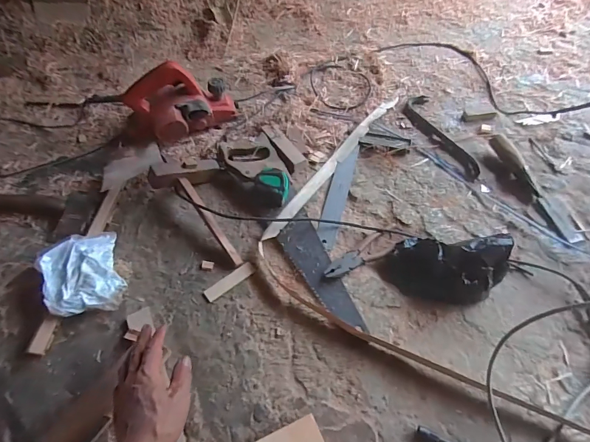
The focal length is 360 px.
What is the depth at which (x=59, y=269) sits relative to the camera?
62.0 cm

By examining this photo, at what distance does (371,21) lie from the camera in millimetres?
1238

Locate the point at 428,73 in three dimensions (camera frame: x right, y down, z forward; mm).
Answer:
(385, -428, 1042)

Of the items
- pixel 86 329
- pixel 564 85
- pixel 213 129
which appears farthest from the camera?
pixel 564 85

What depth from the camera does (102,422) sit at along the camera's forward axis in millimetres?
491

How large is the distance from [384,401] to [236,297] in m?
0.285

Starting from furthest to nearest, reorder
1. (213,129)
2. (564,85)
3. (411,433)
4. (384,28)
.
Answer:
1. (384,28)
2. (564,85)
3. (213,129)
4. (411,433)

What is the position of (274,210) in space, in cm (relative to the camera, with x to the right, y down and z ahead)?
(-4.2, -2.0, 72.7)

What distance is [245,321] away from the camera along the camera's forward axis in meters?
0.598

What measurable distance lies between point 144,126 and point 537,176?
0.901m

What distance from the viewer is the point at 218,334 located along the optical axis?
1.920 ft

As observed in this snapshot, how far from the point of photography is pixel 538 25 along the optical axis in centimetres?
119.0

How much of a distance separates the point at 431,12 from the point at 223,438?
4.619ft

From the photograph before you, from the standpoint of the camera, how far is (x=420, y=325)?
0.601 m

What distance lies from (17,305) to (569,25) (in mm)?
1694

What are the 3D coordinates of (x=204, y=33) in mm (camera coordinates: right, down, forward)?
(-294, -609, 1156)

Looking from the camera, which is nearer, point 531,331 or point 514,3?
point 531,331

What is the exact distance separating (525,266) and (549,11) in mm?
1086

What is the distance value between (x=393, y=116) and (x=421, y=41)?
1.354 feet

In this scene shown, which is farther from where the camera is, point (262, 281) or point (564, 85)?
point (564, 85)

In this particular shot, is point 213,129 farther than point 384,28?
No

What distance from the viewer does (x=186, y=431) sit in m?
0.498

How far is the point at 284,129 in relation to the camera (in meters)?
0.842
